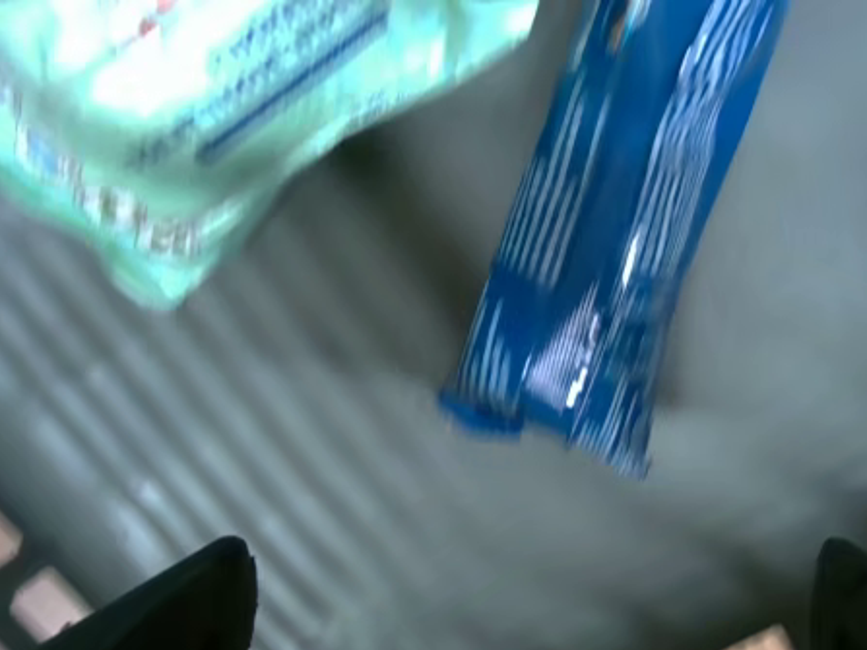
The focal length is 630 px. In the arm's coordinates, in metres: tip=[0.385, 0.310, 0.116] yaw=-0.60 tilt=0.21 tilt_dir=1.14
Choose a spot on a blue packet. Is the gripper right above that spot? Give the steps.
Blue packet: at (656, 97)
Where the gripper would land: (529, 421)
Error right in the image ≈ 0.027 m
Error up in the image ≈ 0.076 m
Image right, in the arm's axes = (cos(yaw), sin(yaw)) = (cos(-0.60), sin(-0.60)) = (0.825, -0.565)
Image up, in the arm's axes = (-sin(yaw), cos(yaw)) = (0.565, 0.825)
Move = error right * image right + error up * image up = 0.027 * (0.825, -0.565) + 0.076 * (0.565, 0.825) = (0.065, 0.047) m
Target = tip + move = (0.385, 0.310) + (0.065, 0.047) = (0.450, 0.357) m
Distance to move = sqrt(0.065^2 + 0.047^2) = 0.080 m
Lined up (within 0.02 m)? 0.080 >= 0.02, so no
